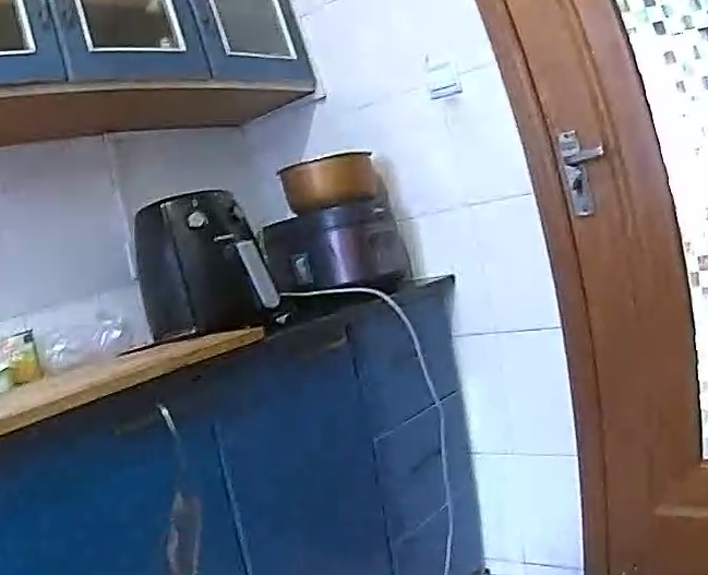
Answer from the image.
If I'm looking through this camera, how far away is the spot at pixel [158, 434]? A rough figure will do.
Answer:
About 0.9 metres.
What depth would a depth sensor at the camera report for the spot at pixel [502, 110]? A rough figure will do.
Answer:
Estimated at 1.4 metres.
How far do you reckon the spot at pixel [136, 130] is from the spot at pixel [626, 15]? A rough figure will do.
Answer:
That's roughly 1.2 metres.
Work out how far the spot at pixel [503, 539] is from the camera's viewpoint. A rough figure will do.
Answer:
Somewhere near 1.6 metres.
